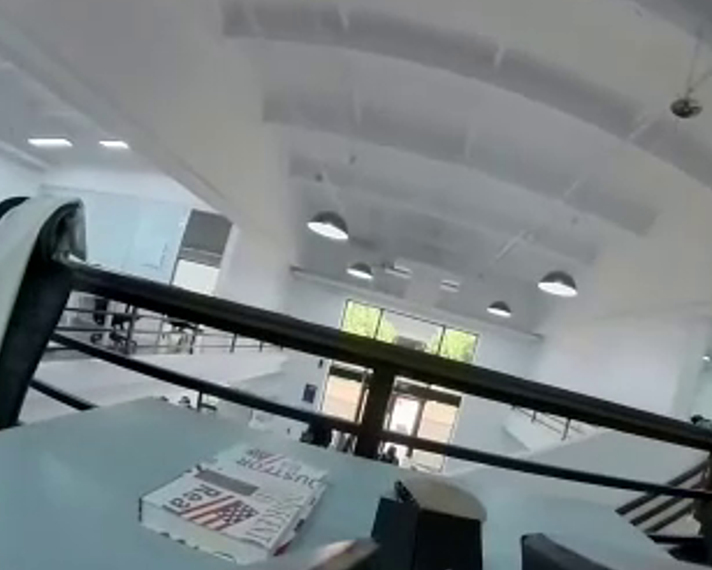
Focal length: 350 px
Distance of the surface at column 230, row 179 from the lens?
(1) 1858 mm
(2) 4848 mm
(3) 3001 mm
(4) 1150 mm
(2) 4848 mm
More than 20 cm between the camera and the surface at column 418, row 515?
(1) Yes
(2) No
(1) Yes
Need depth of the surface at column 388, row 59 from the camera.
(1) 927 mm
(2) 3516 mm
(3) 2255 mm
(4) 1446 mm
(2) 3516 mm
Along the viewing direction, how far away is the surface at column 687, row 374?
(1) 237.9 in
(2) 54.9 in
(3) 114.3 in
(3) 114.3 in
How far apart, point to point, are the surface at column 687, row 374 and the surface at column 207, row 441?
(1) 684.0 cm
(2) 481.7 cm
(2) 481.7 cm
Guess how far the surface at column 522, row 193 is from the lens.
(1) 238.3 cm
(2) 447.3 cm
(2) 447.3 cm
